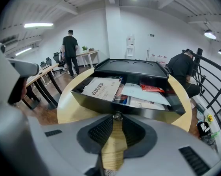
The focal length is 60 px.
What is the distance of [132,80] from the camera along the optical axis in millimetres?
177

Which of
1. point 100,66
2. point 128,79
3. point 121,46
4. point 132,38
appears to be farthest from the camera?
point 121,46

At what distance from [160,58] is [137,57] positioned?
3.628 feet

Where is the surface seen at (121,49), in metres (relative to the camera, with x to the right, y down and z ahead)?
(0.427, -1.595, 2.179)

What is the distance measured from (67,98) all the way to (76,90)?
101 mm

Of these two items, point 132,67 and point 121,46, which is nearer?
point 132,67

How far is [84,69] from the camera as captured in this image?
2.68 meters

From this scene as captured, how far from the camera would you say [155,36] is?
159.4 centimetres

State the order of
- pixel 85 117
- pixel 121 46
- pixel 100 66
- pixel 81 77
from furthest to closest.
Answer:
pixel 121 46 → pixel 81 77 → pixel 100 66 → pixel 85 117

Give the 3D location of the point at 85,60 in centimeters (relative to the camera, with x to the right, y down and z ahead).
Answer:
(-131.6, -144.9, 286.2)

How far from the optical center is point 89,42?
90.73 inches

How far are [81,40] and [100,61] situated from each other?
1398mm

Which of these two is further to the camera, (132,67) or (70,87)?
(70,87)

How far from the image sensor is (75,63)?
6.119 feet

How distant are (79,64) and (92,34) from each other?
5.670ft

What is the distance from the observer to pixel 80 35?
209.2cm

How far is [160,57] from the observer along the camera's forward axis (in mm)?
1937

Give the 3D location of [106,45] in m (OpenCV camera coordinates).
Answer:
(-0.203, -1.906, 2.298)

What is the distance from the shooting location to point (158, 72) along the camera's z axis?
5.84 inches

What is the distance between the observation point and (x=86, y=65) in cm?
303.8

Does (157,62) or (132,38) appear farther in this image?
(132,38)

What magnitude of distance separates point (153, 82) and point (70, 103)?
0.28 meters

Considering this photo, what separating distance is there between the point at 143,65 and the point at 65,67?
4051mm
